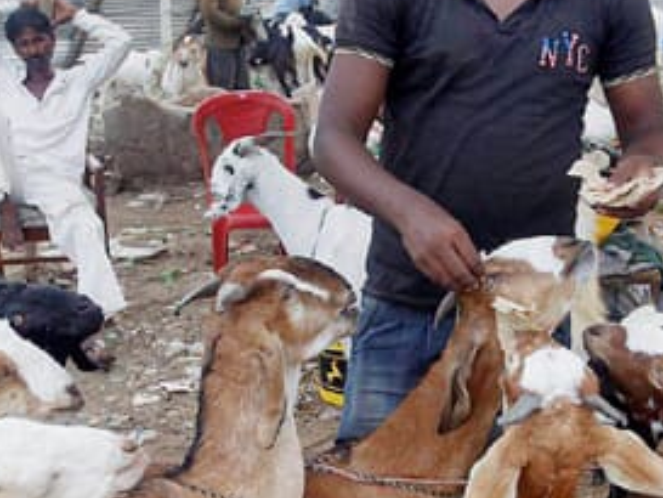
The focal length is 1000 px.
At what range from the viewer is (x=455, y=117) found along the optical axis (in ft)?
8.80

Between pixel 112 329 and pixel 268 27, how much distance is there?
9.47m

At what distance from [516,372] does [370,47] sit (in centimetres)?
94

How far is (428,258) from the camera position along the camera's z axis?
8.00 ft

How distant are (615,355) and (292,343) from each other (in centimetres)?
92

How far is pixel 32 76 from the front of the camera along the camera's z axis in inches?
286

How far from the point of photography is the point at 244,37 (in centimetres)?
1230

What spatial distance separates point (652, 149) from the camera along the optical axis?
2.74 meters

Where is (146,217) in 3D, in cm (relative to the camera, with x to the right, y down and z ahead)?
(-184, -32, 1012)

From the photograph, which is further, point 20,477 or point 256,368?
point 256,368

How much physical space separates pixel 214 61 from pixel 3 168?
561cm

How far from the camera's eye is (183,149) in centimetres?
1102

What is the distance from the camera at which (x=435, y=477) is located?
2.85 meters

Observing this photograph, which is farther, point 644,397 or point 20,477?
point 644,397

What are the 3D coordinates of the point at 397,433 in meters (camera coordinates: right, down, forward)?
(0.19, 0.54, 2.92)

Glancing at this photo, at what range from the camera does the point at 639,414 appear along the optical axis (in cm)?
280

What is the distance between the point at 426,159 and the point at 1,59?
5.24 metres

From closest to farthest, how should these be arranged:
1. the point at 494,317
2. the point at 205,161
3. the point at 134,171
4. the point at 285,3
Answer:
the point at 494,317, the point at 205,161, the point at 134,171, the point at 285,3

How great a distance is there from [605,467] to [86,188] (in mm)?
6470

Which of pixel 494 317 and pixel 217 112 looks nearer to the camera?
pixel 494 317

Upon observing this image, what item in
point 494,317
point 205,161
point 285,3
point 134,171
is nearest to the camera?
point 494,317

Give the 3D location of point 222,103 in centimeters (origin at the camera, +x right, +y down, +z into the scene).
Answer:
(-91, -122, 845)

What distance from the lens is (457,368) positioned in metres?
2.68
